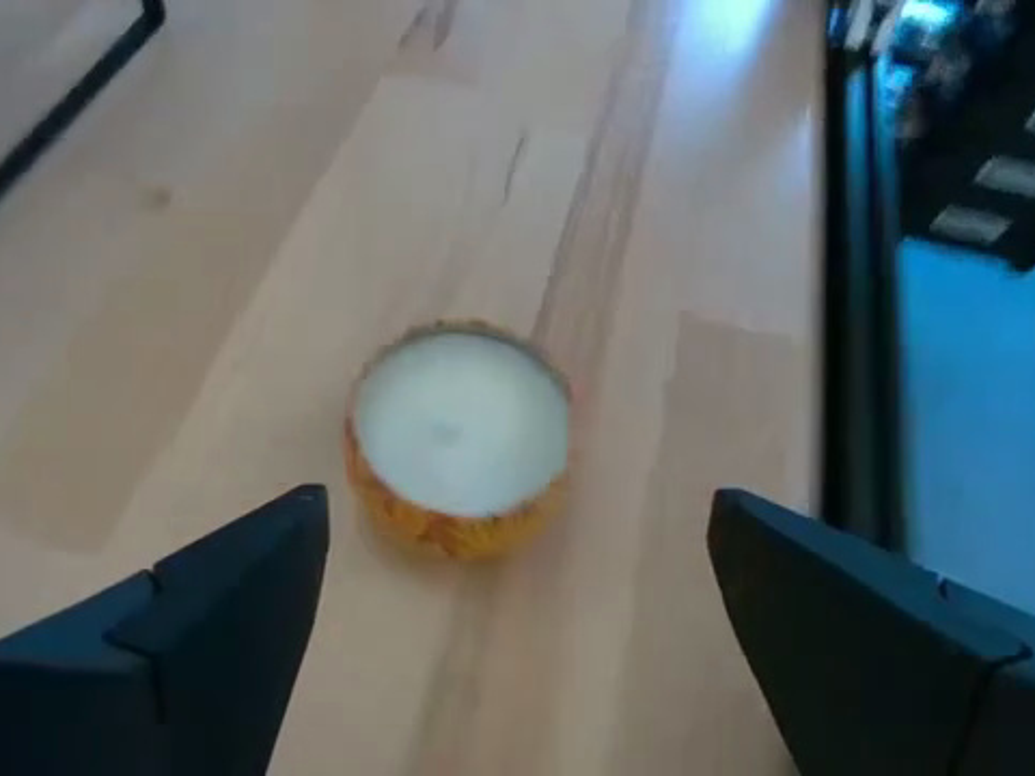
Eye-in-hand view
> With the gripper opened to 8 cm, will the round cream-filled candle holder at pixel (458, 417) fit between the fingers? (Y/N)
Y.
